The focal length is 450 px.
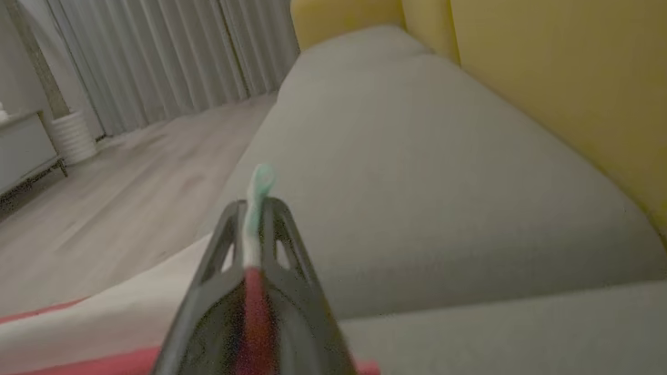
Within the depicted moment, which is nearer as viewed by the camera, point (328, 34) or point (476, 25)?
point (476, 25)

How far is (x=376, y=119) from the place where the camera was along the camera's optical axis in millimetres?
873

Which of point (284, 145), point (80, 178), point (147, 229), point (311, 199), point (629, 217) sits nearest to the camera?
point (629, 217)

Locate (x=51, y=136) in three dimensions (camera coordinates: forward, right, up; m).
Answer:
(2.819, -1.947, 0.357)

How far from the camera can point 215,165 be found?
2.147 metres

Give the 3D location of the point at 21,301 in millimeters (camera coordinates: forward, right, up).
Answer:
(1314, -1014, -379)

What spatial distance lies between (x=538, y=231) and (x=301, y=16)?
8.111ft

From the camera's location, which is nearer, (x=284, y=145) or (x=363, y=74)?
(x=284, y=145)

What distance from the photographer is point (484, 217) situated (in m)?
0.512

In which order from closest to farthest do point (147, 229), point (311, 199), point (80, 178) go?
point (311, 199), point (147, 229), point (80, 178)

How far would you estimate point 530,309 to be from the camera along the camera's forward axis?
0.349 m

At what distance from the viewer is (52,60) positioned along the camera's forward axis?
10.652ft

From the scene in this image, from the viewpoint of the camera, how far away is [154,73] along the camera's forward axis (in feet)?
11.867

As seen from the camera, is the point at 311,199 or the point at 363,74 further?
the point at 363,74

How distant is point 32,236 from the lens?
1877 mm

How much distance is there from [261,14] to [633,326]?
140.27 inches

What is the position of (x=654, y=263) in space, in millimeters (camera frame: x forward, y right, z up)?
(486, 307, -73)

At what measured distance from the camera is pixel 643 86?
0.510 meters

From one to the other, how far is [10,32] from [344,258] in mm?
3536

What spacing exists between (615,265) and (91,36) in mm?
4016

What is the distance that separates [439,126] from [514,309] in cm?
45.6

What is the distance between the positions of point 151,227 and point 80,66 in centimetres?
271.7

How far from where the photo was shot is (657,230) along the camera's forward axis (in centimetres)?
51.1
